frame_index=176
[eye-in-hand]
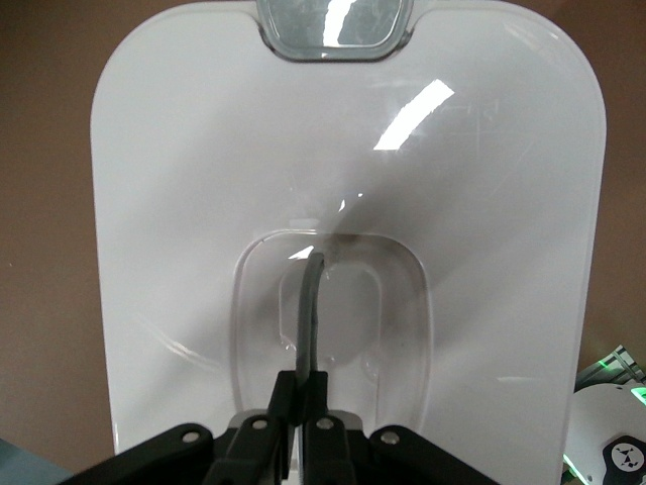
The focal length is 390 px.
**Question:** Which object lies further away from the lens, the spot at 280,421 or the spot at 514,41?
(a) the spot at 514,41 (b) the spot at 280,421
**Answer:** (a) the spot at 514,41

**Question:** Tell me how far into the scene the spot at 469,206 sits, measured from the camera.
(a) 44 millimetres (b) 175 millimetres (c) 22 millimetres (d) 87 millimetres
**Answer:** (b) 175 millimetres

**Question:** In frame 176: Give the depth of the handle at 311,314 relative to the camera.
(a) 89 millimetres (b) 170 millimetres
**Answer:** (b) 170 millimetres

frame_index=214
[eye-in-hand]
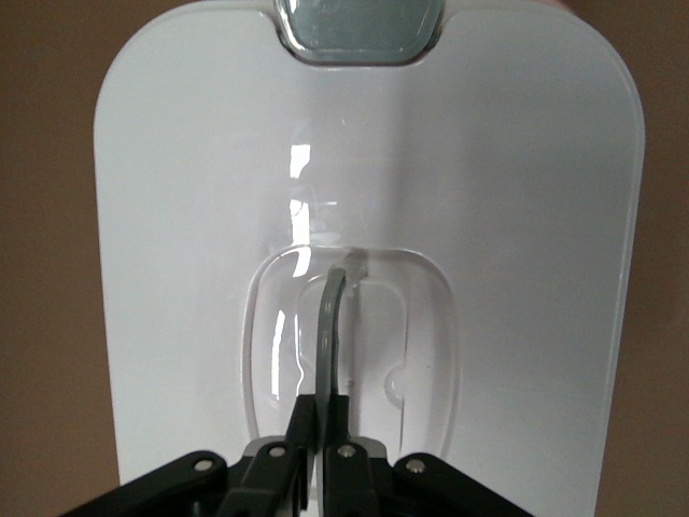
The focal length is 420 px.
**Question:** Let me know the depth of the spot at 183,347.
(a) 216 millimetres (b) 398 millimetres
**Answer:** (a) 216 millimetres

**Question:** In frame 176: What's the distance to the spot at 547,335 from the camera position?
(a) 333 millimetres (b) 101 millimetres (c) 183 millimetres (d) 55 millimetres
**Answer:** (c) 183 millimetres

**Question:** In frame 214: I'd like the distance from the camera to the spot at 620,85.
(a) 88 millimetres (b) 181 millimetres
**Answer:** (b) 181 millimetres

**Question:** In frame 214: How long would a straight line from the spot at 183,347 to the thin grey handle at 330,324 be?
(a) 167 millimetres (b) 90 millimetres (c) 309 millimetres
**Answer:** (b) 90 millimetres

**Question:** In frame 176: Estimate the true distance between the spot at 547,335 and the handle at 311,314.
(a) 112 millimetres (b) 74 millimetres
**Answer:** (a) 112 millimetres

